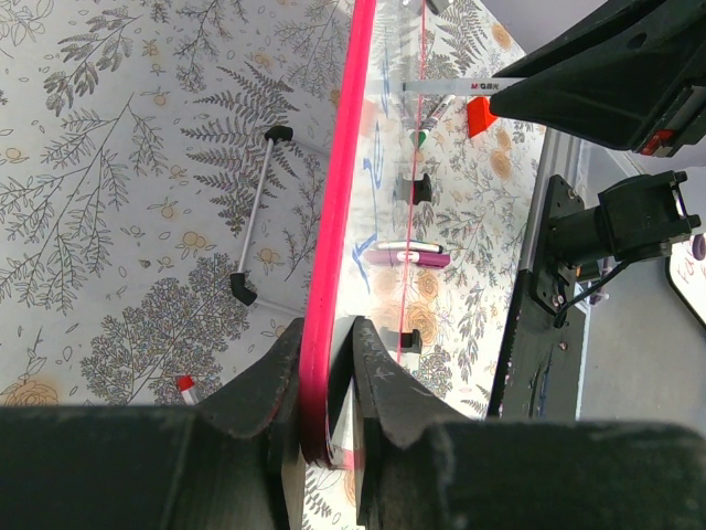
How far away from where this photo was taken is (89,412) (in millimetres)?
33

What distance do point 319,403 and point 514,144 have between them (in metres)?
0.60

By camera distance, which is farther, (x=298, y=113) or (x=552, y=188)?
(x=552, y=188)

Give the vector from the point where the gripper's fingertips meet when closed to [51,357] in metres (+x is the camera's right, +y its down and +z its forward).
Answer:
(-0.168, 0.033, 0.119)

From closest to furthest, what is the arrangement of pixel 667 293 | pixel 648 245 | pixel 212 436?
1. pixel 212 436
2. pixel 648 245
3. pixel 667 293

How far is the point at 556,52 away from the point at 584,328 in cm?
43.5

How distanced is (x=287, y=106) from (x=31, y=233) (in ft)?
0.75

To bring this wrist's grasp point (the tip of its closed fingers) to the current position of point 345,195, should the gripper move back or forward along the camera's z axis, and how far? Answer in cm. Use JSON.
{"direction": "back", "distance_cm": 3.5}

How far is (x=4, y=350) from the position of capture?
25.5 centimetres

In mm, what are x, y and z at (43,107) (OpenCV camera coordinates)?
(-201, -102, 298)

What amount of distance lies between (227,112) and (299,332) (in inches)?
11.93

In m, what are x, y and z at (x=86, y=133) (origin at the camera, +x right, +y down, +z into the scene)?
(-0.179, -0.089, 0.311)

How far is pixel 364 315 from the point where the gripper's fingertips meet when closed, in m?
0.01

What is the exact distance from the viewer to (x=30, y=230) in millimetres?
277

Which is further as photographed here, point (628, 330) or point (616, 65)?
point (628, 330)

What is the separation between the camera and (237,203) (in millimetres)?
365

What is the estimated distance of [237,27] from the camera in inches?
16.04

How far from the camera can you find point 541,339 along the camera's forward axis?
1.785 feet

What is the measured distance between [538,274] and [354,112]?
1.612 ft

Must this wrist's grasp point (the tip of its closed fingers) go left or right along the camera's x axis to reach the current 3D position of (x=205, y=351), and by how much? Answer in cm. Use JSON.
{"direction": "left", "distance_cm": 9.3}

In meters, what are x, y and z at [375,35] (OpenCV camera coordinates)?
(0.006, -0.067, 0.138)

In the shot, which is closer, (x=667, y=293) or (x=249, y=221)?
(x=249, y=221)

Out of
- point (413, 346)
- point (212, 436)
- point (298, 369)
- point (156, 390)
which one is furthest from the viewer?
point (413, 346)

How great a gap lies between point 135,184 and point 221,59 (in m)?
0.14

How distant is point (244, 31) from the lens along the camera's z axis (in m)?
0.41

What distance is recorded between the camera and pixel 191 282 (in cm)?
32.8

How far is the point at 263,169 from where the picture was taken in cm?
38.4
